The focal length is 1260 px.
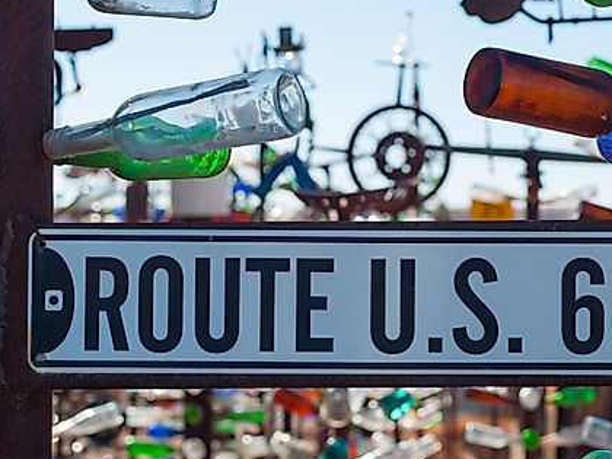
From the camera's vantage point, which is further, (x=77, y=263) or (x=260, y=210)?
(x=260, y=210)

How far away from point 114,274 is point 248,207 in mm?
8645

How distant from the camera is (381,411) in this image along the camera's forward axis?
25.9ft

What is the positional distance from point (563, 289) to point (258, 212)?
5.16 metres

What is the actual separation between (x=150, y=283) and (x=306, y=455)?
7826mm

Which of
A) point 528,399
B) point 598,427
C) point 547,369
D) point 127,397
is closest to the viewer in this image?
point 547,369

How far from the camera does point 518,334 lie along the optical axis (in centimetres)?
144

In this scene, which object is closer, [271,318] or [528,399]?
[271,318]

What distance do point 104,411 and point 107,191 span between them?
10.6 feet

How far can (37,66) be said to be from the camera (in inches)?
59.6

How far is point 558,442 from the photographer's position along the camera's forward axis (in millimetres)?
7398

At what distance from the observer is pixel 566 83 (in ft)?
4.56

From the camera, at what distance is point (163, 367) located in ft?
4.72

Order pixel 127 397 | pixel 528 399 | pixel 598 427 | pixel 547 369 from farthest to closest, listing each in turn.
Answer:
pixel 127 397, pixel 528 399, pixel 598 427, pixel 547 369

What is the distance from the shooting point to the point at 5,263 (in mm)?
1467

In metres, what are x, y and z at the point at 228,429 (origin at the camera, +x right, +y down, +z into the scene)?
(-0.60, 1.55, 9.90)

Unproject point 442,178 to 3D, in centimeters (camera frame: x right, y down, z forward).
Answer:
(64, -24, 592)

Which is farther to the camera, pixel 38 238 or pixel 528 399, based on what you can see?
pixel 528 399

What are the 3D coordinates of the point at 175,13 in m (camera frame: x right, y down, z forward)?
(-0.17, -0.28, 1.66)

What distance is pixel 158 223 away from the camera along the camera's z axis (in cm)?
147

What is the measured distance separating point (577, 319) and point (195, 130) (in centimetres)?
49

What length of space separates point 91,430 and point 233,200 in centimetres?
251

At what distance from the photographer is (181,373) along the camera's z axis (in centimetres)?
144
